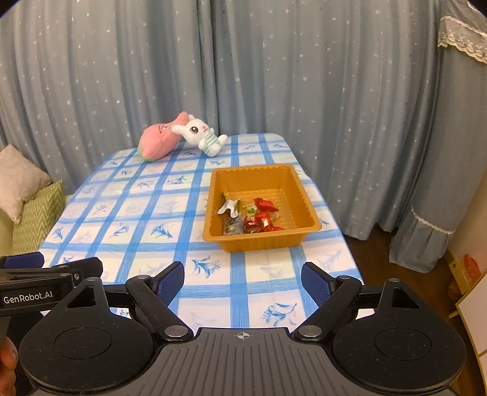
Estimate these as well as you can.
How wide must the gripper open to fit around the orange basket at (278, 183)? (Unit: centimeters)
21.1 cm
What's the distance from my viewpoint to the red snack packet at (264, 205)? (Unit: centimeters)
51.3 cm
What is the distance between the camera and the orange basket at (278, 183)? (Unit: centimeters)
60.3 cm
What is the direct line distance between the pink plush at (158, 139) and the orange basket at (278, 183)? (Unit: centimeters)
46.4 cm
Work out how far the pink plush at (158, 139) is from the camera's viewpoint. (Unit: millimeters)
754 mm
